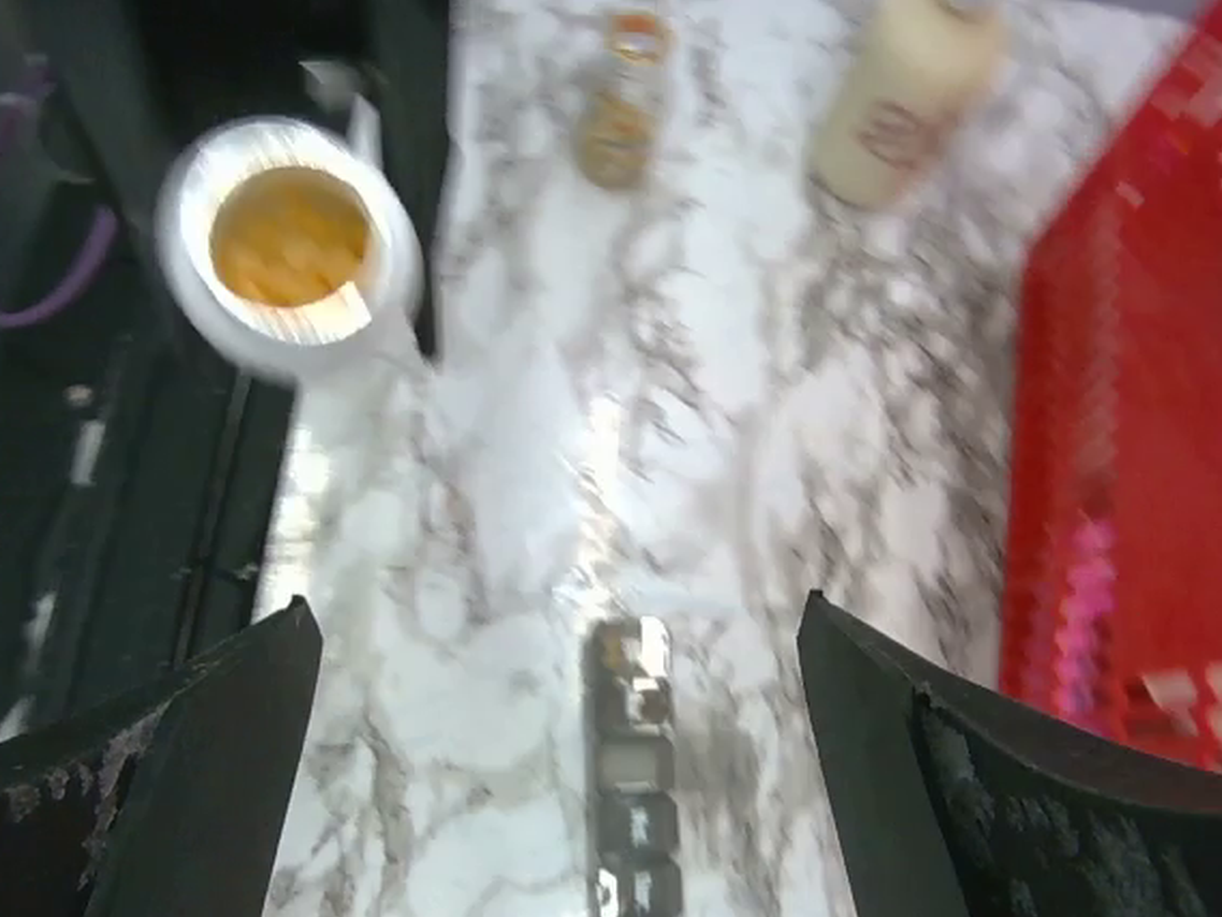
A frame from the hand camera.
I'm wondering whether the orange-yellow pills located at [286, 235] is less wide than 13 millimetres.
Nope

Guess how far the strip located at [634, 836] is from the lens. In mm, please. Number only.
397

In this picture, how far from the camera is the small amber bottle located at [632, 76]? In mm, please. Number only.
463

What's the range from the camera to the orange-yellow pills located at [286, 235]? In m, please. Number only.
0.160

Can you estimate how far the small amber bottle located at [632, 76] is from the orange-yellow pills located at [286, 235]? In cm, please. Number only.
36.7

